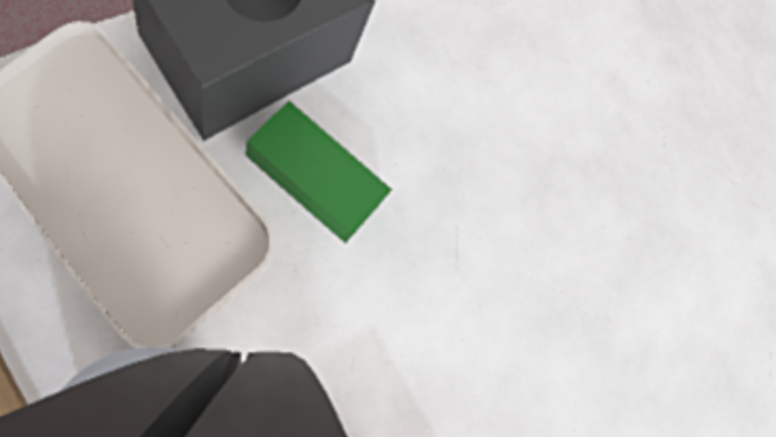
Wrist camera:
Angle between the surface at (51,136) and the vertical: 90°
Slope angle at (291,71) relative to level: 90°
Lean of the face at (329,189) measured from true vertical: 90°
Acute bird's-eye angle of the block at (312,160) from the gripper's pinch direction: 39°
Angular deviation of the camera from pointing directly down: 21°
